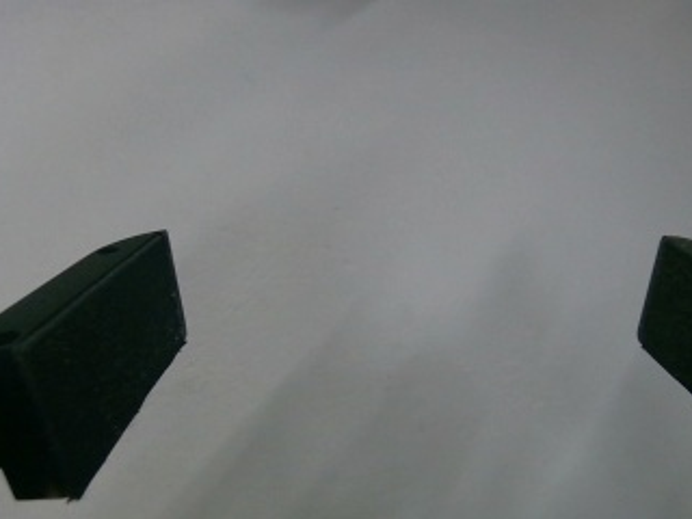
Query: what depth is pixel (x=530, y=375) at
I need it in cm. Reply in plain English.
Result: Seen from the camera, pixel (x=530, y=375) lies at a depth of 13.0cm.
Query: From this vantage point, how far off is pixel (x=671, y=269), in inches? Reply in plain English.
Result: The camera is separated from pixel (x=671, y=269) by 3.0in.
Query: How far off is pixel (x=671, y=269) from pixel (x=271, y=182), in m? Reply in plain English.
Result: Measured point to point, pixel (x=271, y=182) and pixel (x=671, y=269) are 0.129m apart.
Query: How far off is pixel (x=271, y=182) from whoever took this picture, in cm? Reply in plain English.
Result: Pixel (x=271, y=182) lies at roughly 17.2cm from the camera.
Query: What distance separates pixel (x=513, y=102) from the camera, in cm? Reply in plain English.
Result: The depth of pixel (x=513, y=102) is 18.0cm.
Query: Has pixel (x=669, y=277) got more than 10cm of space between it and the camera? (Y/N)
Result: N
